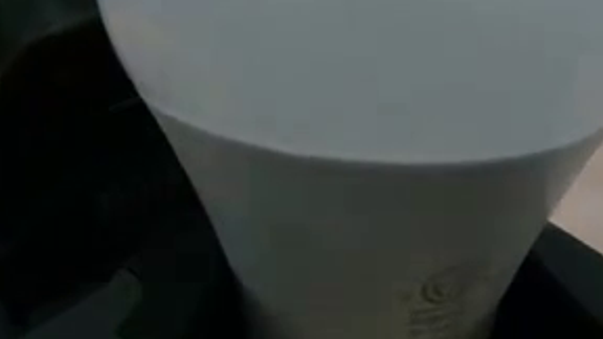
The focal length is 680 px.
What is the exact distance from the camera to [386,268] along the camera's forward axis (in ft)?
0.203

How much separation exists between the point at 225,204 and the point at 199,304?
0.014m

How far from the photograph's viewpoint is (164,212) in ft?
0.443

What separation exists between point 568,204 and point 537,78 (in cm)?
20.4

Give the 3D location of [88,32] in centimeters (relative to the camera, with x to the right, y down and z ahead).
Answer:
(-3.2, -2.0, 9.9)

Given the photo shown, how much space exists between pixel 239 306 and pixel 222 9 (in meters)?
0.051

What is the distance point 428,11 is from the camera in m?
0.048

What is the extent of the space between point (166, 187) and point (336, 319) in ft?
0.235

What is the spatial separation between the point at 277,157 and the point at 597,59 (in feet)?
0.083

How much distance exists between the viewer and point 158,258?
0.258ft

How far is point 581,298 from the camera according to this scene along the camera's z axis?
2.79 inches

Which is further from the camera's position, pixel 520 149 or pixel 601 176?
pixel 601 176

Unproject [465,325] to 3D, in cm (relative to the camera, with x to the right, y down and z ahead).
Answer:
(1.8, 1.7, 7.7)

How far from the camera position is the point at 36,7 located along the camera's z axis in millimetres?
95

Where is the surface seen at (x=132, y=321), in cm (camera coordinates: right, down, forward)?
(-1.6, 1.4, 6.5)

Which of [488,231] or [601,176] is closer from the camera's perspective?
[488,231]

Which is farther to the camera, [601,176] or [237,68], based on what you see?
[601,176]

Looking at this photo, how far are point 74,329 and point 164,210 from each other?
7.3 cm

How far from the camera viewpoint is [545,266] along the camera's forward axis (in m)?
0.078

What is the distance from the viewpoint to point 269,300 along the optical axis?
0.243ft

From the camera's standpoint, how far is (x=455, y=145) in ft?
0.167
